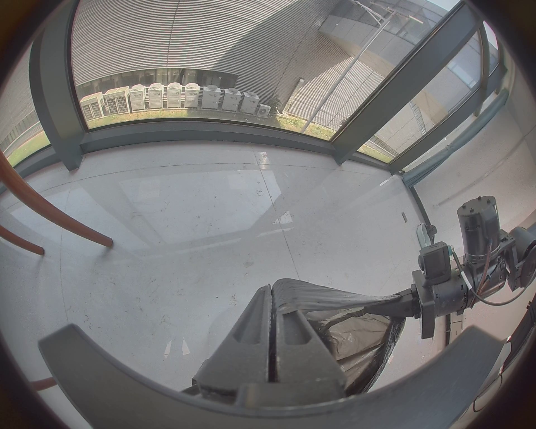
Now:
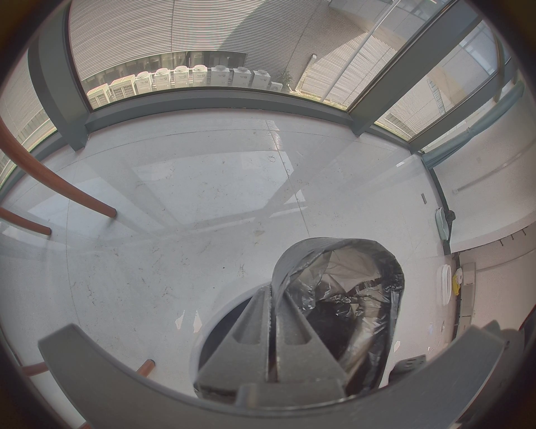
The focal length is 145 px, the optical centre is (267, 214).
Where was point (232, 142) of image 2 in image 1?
[223, 176]
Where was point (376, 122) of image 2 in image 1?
[359, 149]
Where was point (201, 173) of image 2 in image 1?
[194, 207]
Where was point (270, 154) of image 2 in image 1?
[258, 187]
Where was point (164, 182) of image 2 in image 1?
[159, 215]
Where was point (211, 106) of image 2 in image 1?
[203, 139]
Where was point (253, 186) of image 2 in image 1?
[242, 220]
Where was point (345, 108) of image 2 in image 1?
[329, 136]
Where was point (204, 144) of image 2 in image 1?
[196, 177]
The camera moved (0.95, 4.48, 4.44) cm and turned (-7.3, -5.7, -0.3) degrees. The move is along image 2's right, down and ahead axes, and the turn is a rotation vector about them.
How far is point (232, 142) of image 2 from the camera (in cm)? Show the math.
Match in image 1: (223, 176)
Lens distortion: too large to triangulate
Depth ≈ 47.8 cm
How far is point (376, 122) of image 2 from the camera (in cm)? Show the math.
Match in image 1: (359, 149)
Lens distortion: too large to triangulate
Depth ≈ 90.0 cm
